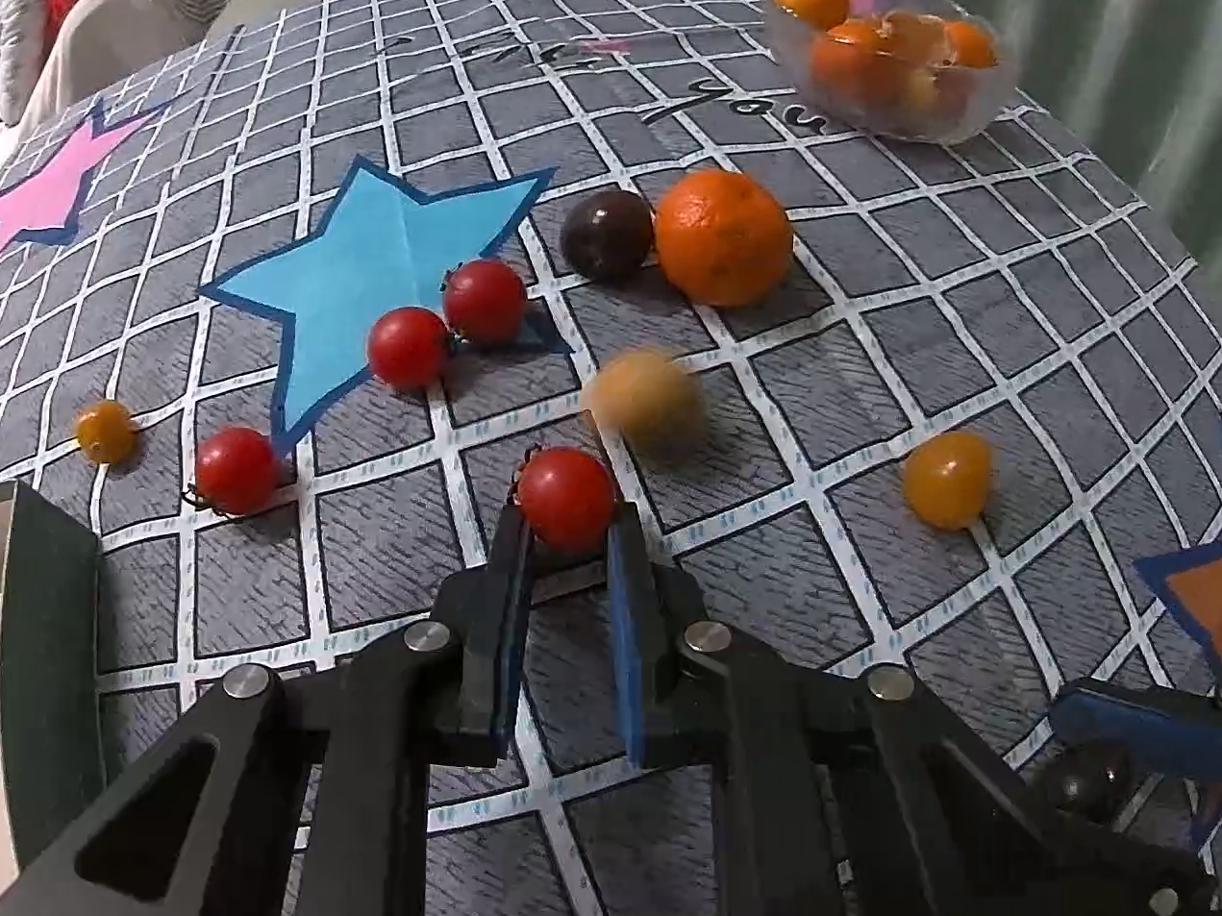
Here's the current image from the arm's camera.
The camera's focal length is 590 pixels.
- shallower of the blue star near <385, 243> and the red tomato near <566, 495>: red tomato
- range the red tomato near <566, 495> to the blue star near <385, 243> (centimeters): 12.1
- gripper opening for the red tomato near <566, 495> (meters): 0.020
